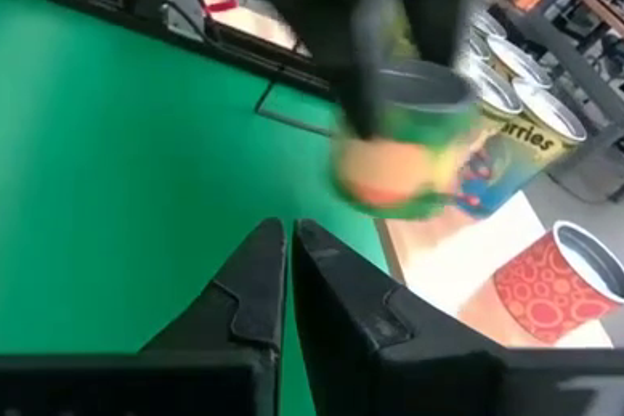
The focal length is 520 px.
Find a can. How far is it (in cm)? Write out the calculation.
Pixel: (542, 134)
Endpoints: (457, 202), (557, 102)
Span in pixels = sqrt((557 - 457)^2 + (202 - 102)^2) = 141 px
Physical span: about 10.9 cm
Depth = focal length * physical span / span in pixels = 520 * 10.9 / 141 = 40.2 cm
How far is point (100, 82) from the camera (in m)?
0.565
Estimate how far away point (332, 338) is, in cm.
7.4
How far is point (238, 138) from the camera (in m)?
0.607
